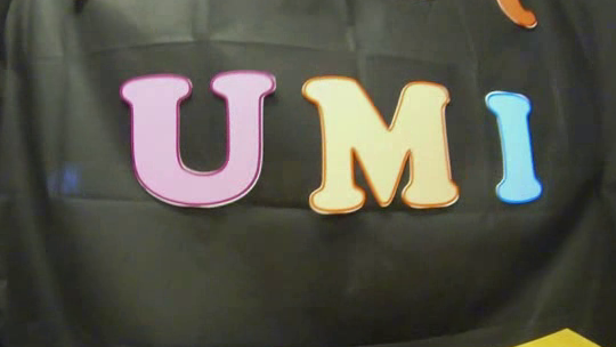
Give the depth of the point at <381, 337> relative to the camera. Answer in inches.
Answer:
28 inches
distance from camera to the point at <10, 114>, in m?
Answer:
0.59 meters
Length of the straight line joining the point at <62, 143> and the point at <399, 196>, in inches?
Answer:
28 inches
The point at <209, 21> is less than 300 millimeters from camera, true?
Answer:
nope
